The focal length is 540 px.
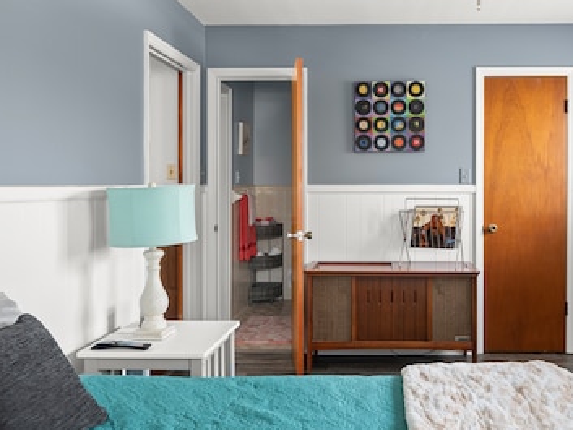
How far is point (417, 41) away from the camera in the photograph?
3937mm

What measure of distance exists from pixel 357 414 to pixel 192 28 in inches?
126

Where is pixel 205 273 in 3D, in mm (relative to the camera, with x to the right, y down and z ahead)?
(-576, 429, 4182)

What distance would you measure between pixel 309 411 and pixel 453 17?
310cm

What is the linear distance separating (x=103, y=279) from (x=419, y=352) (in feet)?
7.74

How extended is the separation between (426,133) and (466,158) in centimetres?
36

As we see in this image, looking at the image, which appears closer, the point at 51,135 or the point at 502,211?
the point at 51,135

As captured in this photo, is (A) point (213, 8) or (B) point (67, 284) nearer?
(B) point (67, 284)

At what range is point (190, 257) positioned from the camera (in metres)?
4.15

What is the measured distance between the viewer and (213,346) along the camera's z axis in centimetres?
243

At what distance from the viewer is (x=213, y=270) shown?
4.24 meters

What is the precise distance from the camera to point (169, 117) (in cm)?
400

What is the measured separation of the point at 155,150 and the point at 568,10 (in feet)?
9.94

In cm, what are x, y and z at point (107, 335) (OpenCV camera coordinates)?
(-81, 56, 273)

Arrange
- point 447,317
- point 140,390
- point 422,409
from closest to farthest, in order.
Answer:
1. point 422,409
2. point 140,390
3. point 447,317

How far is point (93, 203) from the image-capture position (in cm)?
267

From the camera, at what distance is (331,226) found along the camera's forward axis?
162 inches

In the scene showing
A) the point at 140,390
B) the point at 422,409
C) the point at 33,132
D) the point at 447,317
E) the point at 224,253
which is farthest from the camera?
the point at 224,253

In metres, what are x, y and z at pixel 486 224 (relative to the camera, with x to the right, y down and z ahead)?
(1.51, 0.08, 3.90)

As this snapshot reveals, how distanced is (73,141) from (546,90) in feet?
10.4

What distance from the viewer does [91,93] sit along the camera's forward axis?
2.68 m

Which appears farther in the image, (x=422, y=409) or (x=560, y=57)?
(x=560, y=57)

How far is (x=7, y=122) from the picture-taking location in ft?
7.00
